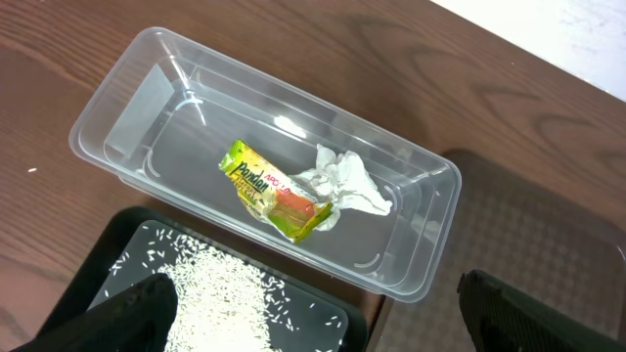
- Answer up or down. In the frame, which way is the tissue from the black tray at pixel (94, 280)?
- Up.
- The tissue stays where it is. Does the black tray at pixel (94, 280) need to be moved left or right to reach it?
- Right.
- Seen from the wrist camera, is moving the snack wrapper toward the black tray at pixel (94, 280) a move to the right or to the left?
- Left.
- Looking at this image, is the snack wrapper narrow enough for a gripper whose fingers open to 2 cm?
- No.
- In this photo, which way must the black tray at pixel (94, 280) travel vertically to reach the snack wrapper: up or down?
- Up.
